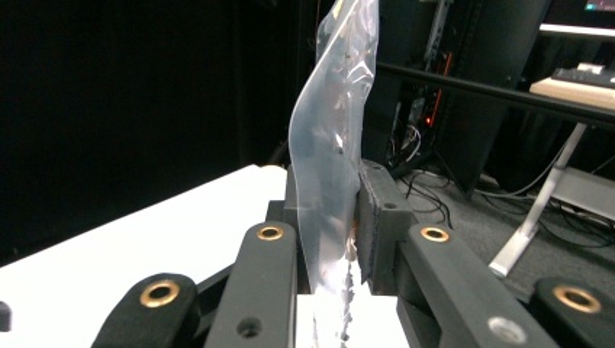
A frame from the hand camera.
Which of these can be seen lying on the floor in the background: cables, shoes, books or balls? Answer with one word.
Cables
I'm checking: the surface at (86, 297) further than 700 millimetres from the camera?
Nope
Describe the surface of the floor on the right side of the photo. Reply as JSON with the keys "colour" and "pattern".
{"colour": "grey", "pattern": "speckled"}
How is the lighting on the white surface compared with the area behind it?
Bright surface, dark background
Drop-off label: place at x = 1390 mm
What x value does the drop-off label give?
The drop-off label gives an x value of 1390 mm.
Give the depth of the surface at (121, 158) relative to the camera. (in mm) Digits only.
1116
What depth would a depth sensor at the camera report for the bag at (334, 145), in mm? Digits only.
82
